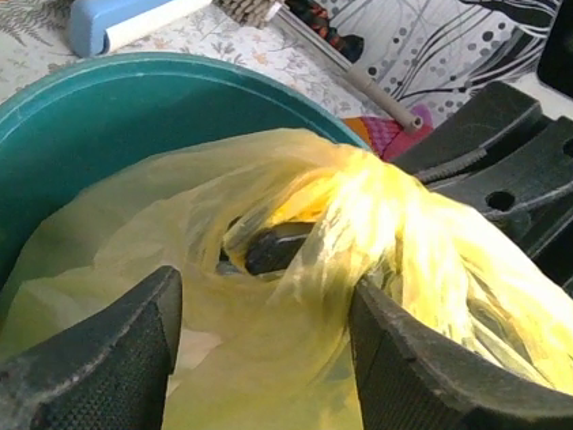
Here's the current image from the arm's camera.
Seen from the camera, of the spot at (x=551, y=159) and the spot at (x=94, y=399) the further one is the spot at (x=551, y=159).
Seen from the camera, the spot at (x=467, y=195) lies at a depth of 164 mm.
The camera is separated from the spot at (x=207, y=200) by 155 mm.
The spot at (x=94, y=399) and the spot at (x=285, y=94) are 240 mm apart.
